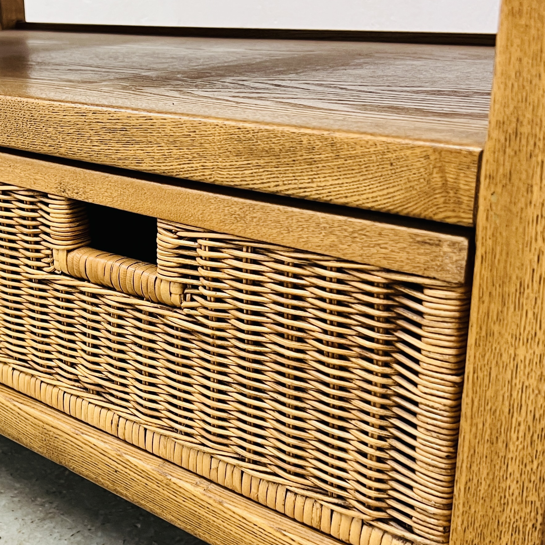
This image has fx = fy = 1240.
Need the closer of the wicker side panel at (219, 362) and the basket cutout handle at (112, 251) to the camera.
The wicker side panel
